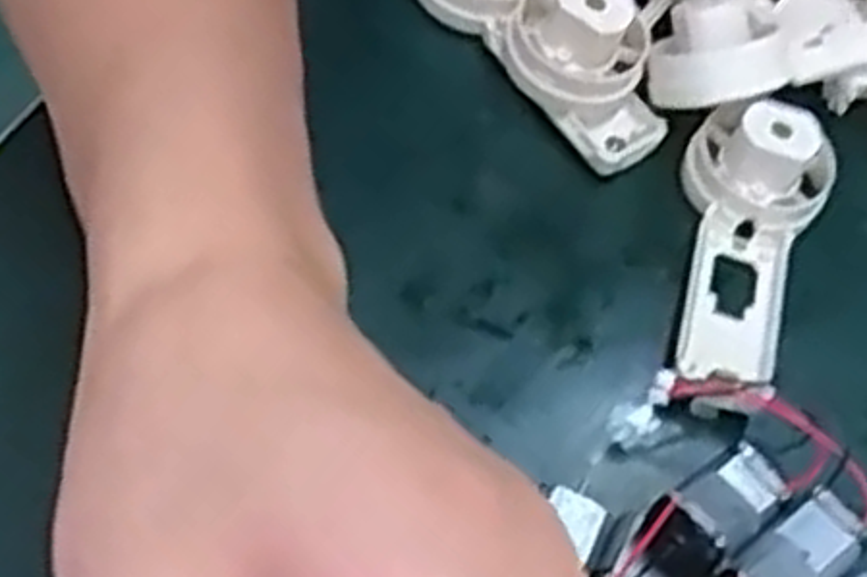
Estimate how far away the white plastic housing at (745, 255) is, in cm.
35.6
